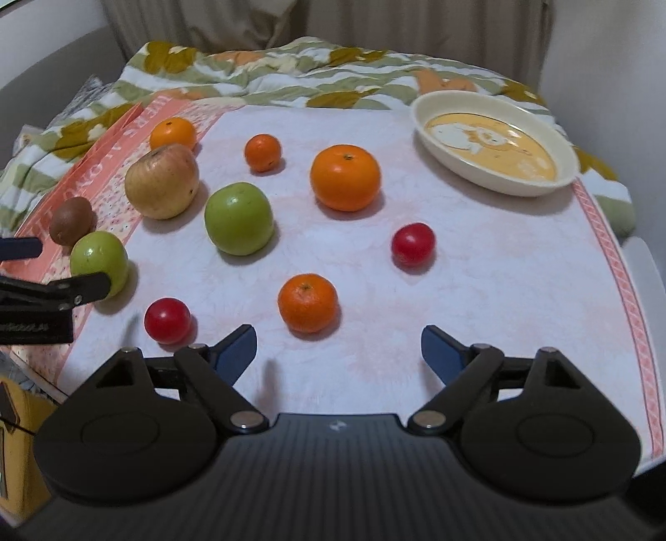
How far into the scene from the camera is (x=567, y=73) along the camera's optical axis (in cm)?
78.6

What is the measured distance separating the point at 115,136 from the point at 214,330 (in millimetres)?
393

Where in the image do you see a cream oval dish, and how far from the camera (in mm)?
(495, 147), 312 mm

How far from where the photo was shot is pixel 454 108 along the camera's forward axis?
353mm

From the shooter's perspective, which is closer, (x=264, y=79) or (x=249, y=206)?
(x=249, y=206)

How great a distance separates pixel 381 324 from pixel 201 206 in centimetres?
19.5

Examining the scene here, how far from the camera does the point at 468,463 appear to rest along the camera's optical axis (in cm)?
4.2

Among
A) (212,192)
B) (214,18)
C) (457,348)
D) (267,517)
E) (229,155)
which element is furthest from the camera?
(214,18)

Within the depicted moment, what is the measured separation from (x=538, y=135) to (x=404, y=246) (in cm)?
28.1

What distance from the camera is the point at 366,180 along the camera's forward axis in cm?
23.1

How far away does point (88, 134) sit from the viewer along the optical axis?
72.4cm

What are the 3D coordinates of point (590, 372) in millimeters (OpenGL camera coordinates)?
(181, -83, -155)

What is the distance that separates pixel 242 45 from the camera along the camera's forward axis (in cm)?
117.6

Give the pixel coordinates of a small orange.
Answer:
(307,302)

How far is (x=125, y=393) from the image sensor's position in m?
0.056

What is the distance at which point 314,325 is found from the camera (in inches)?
7.06

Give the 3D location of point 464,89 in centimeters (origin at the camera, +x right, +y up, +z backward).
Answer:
(39.3, 51.3, -80.0)

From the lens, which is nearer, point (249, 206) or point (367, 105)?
point (249, 206)

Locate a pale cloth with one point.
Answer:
[478, 291]

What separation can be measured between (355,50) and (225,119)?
97.8cm
